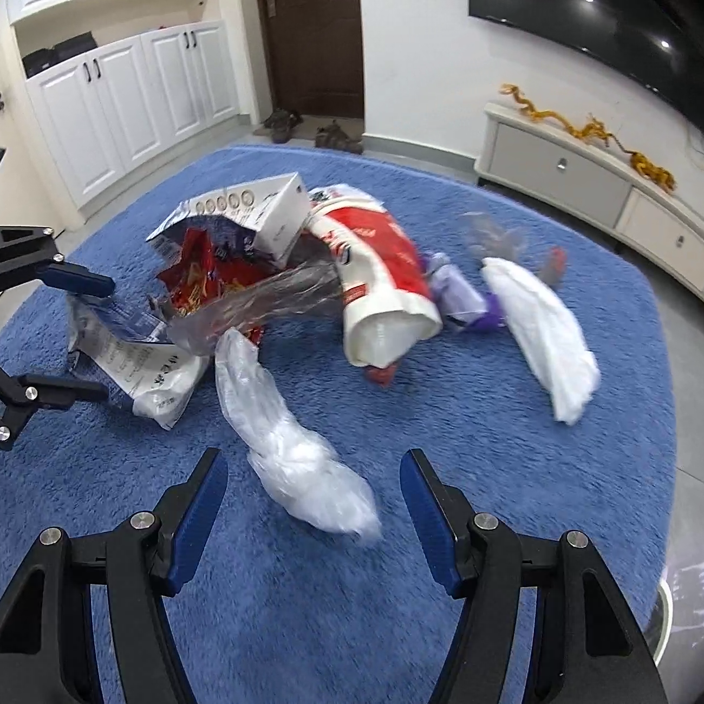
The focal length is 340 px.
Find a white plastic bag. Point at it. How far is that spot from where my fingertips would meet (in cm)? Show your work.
Where the fingertips would meet: pixel (317, 460), depth ~ 12.9 cm
White plastic bag: pixel (299, 470), depth ~ 13.0 cm
Forward = object depth - fingertip depth = 13.0 - 12.9 = 0.1 cm
Right of the fingertips ~ -0.7 cm
Down from the fingertips ~ 0.4 cm
Total distance = sqrt(forward**2 + right**2 + down**2) = sqrt(0.1**2 + (-0.7)**2 + 0.4**2) = 0.8 cm
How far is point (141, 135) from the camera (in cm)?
140.3
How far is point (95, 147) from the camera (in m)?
1.20
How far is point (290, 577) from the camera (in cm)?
13.1
